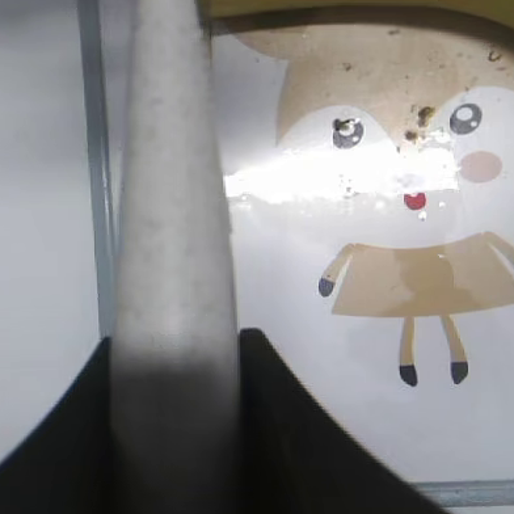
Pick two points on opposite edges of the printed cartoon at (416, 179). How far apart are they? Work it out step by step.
Actual size ≈ 12.5 cm
Opposite edges: (382, 20), (461, 381)
Size in the image = √((461 − 382)² + (381 − 20)²) = 370 px
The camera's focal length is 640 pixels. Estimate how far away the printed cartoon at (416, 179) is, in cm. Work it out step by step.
Depth = focal length × actual size ÷ size in the image = 640 × 12.5 ÷ 370 = 21.6 cm
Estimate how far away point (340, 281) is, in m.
0.22
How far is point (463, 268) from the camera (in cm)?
21.4
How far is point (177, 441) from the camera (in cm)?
8.6
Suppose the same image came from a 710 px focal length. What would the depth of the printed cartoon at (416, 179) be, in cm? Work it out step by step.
Depth = focal length × actual size ÷ size in the image = 710 × 12.5 ÷ 370 = 24.0 cm
